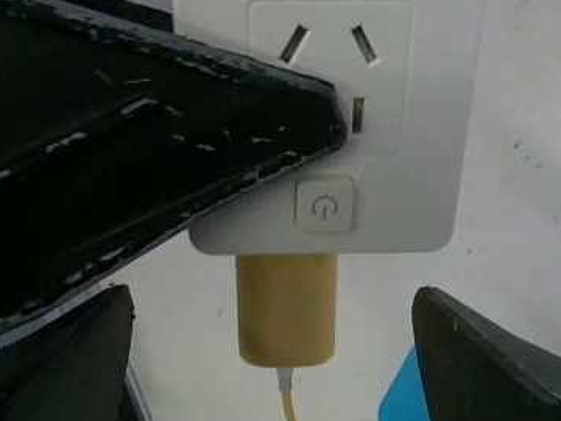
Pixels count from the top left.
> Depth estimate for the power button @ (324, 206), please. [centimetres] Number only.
12.8
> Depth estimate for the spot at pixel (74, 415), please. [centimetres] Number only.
10.6
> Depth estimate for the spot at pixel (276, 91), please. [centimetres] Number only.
11.2
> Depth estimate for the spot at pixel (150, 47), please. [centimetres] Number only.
10.6
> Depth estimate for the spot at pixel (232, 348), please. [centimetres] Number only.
45.6
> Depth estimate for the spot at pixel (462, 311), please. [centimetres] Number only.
12.3
